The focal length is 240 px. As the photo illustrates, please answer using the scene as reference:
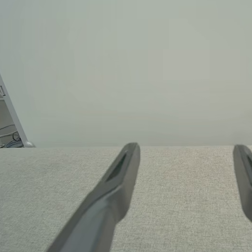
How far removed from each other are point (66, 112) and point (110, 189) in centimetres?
78.4

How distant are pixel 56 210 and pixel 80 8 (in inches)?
20.76

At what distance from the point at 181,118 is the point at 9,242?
51.0 centimetres

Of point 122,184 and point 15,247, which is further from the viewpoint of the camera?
point 15,247

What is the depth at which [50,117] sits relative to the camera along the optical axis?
2.884ft

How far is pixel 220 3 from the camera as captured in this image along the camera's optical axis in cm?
52.5

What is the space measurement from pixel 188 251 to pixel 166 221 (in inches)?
2.05

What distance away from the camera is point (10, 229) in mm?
351

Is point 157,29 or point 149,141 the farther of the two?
point 149,141

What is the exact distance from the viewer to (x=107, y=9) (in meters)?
0.638

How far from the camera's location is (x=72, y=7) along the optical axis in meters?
0.672

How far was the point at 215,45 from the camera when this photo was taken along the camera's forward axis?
0.570 m

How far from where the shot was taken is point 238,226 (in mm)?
261

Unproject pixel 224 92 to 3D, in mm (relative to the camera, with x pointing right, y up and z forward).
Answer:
(270, 94, 611)

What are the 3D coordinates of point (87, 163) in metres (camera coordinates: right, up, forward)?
(-0.072, -0.073, 0.482)

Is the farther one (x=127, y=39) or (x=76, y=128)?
(x=76, y=128)

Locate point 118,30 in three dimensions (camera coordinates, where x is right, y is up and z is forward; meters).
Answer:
(-0.018, 0.255, 0.651)

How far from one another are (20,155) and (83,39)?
1.151 feet

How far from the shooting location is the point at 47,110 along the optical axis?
867 millimetres

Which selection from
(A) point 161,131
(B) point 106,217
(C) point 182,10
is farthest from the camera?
(A) point 161,131

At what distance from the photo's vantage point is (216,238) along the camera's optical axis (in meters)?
0.255

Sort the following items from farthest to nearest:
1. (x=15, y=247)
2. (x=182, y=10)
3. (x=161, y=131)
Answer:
(x=161, y=131) > (x=182, y=10) > (x=15, y=247)

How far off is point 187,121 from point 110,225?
2.105 ft
